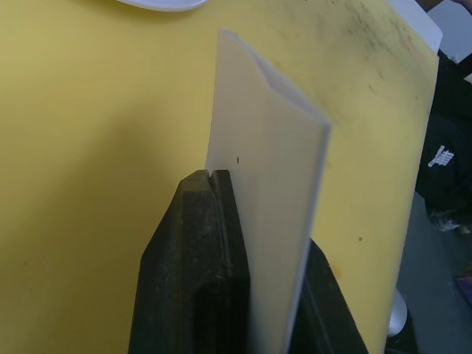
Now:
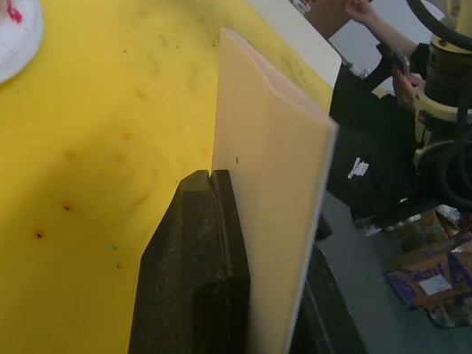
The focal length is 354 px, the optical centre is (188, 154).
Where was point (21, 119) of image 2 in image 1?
[208, 37]
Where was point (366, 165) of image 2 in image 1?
[451, 155]
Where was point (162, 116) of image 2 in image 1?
[301, 55]
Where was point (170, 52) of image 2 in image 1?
[301, 3]
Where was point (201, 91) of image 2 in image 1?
[328, 40]
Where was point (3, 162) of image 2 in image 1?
[203, 66]
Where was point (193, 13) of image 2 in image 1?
out of view
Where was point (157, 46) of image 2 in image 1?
out of view
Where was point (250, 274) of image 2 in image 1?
on the gripper
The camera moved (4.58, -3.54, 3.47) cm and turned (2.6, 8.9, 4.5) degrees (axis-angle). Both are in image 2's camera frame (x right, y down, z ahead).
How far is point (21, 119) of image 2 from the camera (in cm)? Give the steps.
Match in image 1: (208, 37)
Lens distortion: small
Corrected for the turn = (208, 37) rotated by (-2.6, -8.9, -4.5) degrees = (144, 55)
Parallax in x = 144 - 21 = 123 px
Pixels from centre = 144 - 188 = -44 px
Depth = (focal length * move right - pixels from centre * move ahead) / parallax = (354 * 4.58 - (-44) * 3.47) / 123 = (1621.32 - (-152.68)) / 123 = 1774 / 123 = 14.4 cm
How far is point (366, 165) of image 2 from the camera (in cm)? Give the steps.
Match in image 1: (451, 155)
Lens distortion: too large to triangulate
Depth ~ 98.2 cm
